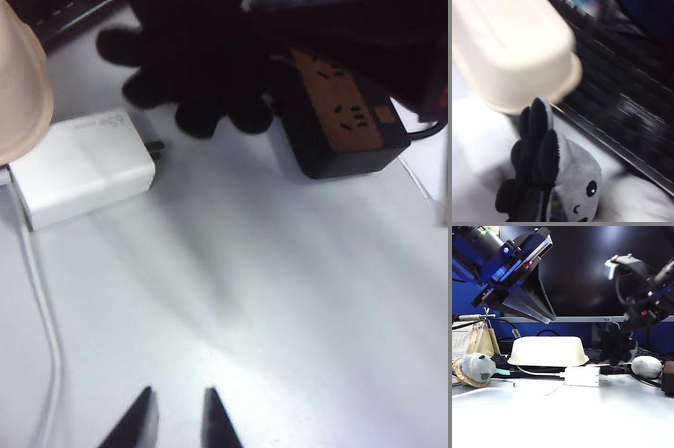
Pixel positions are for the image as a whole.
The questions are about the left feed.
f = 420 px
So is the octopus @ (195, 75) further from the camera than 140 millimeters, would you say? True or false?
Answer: true
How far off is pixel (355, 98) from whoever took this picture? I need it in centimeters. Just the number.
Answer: 28.8
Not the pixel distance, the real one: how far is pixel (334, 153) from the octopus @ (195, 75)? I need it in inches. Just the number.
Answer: 4.2
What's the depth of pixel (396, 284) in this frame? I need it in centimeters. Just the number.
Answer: 29.0
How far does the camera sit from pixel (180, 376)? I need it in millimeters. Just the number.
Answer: 222
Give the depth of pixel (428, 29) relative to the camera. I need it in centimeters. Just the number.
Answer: 13.4
